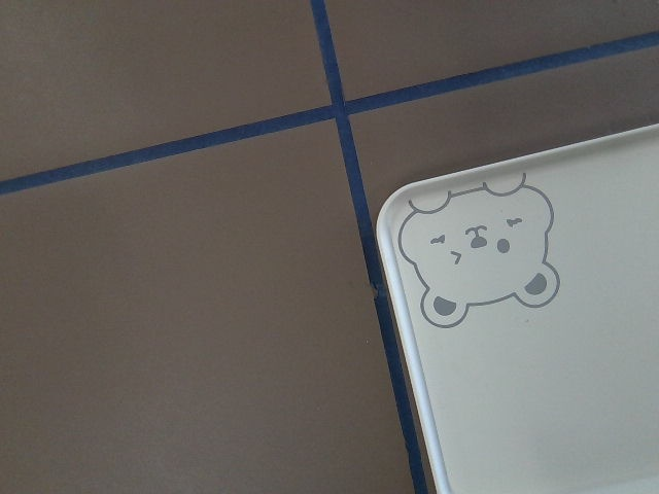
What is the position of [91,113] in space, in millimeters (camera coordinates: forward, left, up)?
(357, 178, 102)

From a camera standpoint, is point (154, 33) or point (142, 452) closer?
point (154, 33)

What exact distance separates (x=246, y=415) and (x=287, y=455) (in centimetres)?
4.5

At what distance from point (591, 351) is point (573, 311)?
3.3 cm

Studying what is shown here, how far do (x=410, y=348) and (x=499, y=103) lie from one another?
0.19 m

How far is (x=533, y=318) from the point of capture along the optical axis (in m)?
0.35

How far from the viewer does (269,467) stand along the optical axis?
37.2 cm

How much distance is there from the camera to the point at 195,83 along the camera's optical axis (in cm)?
35.2

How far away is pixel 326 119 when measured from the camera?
35.1 cm

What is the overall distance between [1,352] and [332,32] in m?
0.35

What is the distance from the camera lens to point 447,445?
360 millimetres

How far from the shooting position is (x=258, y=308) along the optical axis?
0.36 meters

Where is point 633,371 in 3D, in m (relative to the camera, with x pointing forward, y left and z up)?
(0.354, -0.225, -0.090)

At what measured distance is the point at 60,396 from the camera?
0.38 metres

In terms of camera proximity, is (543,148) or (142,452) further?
(142,452)

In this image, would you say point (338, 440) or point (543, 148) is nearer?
point (543, 148)

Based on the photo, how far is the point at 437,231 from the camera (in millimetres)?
351

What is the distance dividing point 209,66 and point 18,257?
20.8cm

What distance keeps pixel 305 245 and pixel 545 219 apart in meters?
0.18

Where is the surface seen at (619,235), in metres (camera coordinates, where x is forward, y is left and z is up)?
(0.347, -0.210, 0.011)

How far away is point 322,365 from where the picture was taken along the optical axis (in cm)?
36.5
